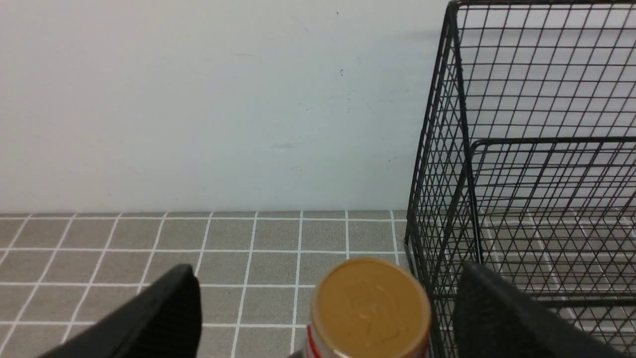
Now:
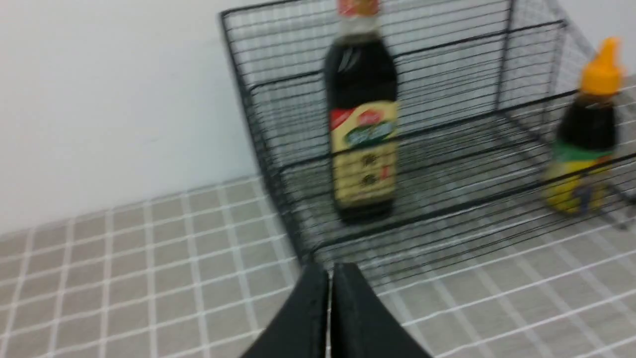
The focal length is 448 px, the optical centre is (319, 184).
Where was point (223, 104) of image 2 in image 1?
[384, 123]
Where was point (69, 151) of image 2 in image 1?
[183, 140]
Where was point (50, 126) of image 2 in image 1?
[168, 108]
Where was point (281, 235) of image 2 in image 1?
hidden
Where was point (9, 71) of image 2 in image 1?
[131, 31]
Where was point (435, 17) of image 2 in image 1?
out of view
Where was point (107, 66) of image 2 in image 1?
[252, 49]
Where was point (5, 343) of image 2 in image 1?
out of view
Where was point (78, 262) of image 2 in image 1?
hidden
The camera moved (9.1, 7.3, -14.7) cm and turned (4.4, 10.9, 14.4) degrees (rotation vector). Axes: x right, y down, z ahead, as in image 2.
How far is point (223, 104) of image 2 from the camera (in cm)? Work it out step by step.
Same point in image 1: (384, 123)
Lens distortion: small
With the camera's turn undone = (384, 123) rotated by (-4.4, -10.9, -14.4) degrees = (286, 154)
Disparity in x = 286 − 223 = 63 px
Pixels from centre = 286 − 319 = -33 px
Depth = (focal length × move right − pixels from centre × move ahead) / disparity = (448 × 9.1 − (-33) × (-14.7)) / 63 = (4076.8 − 485.1) / 63 = 3591.7 / 63 = 57.0 cm
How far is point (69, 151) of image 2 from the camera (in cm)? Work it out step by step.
Same point in image 1: (183, 140)
Lens distortion: small
With the camera's turn undone = (183, 140) rotated by (-4.4, -10.9, -14.4) degrees = (81, 221)
Disparity in y = 221 − 151 = 70 px
Pixels from centre = 221 − 184 = 37 px
Depth = (focal length × move down − pixels from centre × move ahead) / disparity = (448 × 7.3 − 37 × (-14.7)) / 70 = (3270.4 − (-543.9)) / 70 = 3814.3 / 70 = 54.5 cm
